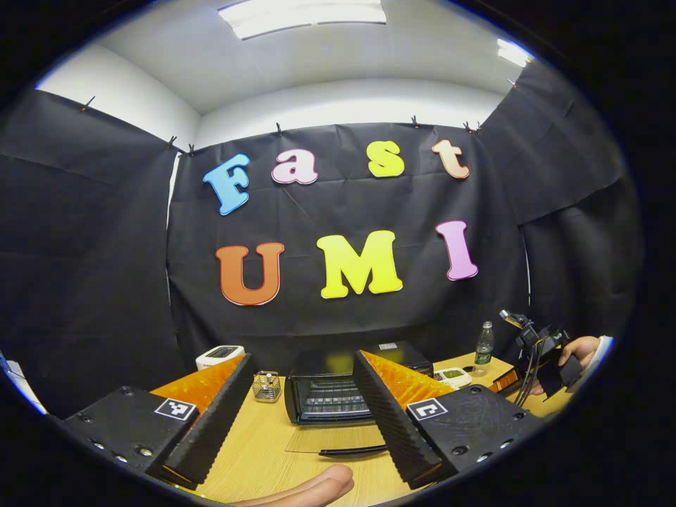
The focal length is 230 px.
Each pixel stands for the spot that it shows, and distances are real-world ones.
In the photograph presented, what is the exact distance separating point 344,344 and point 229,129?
190.3 centimetres

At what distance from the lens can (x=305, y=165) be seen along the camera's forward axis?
1.02m

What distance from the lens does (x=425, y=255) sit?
36.33 inches

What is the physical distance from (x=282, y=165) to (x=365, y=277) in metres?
0.72

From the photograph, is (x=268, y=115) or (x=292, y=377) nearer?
(x=292, y=377)

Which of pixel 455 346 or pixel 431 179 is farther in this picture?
pixel 431 179

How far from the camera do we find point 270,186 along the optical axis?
992 mm

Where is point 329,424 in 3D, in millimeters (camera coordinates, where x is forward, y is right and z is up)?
(393, -1, -466)

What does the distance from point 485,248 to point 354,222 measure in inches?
25.82

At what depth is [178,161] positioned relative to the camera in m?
0.96

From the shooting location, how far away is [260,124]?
143.5 cm

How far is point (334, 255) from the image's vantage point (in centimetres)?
93.8

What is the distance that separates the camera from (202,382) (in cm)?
8.5

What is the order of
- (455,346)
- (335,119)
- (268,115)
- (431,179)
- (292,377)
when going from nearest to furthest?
1. (292,377)
2. (455,346)
3. (431,179)
4. (335,119)
5. (268,115)

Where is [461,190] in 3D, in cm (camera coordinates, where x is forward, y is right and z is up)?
(96.0, 62.5, 35.1)

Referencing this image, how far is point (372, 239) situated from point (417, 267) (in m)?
0.24

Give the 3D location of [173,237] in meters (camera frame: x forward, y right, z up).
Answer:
(0.896, -0.807, 0.096)

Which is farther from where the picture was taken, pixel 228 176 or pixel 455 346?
pixel 228 176

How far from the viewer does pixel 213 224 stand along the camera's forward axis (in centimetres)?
93.9

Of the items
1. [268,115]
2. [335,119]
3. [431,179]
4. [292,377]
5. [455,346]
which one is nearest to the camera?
[292,377]

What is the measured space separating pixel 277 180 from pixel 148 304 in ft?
2.90

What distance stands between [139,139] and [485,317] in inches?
77.74

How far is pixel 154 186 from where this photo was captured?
780mm
